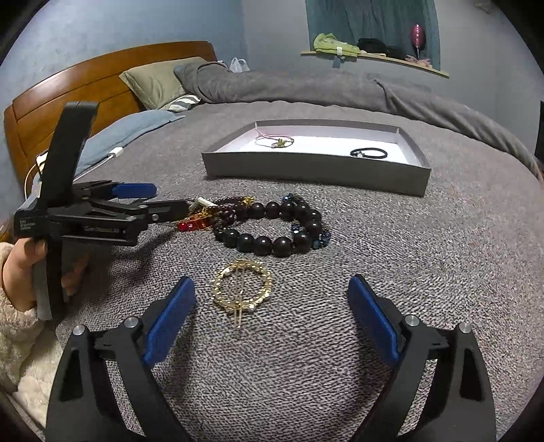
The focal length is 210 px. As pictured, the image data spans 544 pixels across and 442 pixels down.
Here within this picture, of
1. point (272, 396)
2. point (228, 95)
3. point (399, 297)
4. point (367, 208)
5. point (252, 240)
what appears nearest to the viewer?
point (272, 396)

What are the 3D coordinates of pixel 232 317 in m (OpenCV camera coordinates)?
(-0.022, 0.056, 0.116)

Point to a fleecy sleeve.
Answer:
[18, 335]

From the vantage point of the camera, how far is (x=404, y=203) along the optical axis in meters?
0.184

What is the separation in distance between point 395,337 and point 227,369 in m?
0.085

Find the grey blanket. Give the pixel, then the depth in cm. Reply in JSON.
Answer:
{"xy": [442, 255], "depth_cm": 12.3}

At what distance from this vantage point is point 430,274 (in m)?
0.112

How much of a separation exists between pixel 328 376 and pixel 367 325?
0.111 feet

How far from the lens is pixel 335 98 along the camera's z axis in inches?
25.25

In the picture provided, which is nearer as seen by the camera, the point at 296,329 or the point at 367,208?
the point at 296,329

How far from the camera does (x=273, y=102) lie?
737 mm

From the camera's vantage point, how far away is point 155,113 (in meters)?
0.709

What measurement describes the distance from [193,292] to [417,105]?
803mm

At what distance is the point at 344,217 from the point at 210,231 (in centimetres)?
12.2

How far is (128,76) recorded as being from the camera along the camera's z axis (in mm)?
802

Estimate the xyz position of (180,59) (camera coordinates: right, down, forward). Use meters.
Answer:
(-0.658, -1.218, 1.095)

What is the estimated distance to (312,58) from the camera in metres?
1.690

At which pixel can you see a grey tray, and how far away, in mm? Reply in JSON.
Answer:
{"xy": [306, 170], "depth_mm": 229}

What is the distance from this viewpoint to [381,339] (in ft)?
0.219

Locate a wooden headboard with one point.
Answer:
[68, 102]

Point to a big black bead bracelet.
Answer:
[282,246]

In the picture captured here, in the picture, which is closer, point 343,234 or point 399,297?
point 399,297

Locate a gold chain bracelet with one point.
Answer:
(241, 286)
